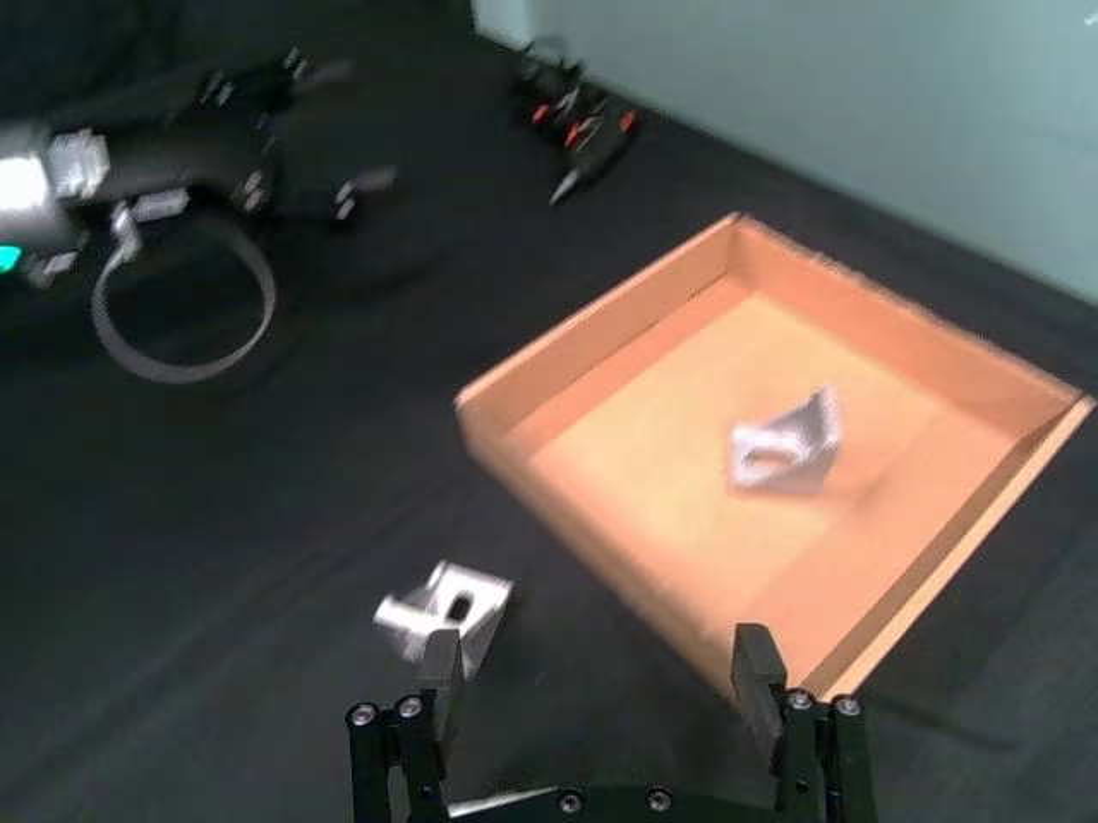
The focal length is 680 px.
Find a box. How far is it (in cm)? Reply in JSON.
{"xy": [604, 424], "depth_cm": 34.9}
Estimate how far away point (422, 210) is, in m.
0.48
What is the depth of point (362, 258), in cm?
45.3
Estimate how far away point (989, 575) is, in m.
0.29
